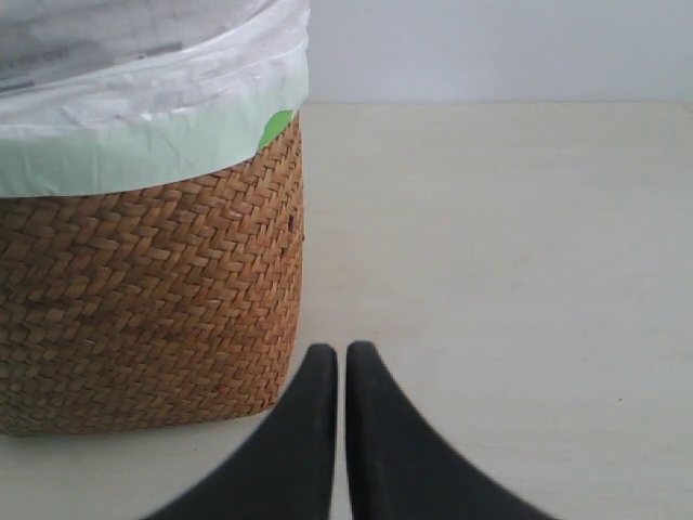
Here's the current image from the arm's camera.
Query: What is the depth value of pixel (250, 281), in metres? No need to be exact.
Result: I'd say 0.25 metres.
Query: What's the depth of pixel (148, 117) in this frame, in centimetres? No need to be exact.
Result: 19 centimetres from the camera.
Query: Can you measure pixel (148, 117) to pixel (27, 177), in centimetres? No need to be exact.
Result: Close to 4 centimetres.
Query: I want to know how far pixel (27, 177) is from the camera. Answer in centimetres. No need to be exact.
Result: It's 18 centimetres away.
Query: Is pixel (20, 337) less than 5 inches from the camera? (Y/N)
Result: N.
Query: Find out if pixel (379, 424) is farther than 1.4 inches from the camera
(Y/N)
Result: Y.
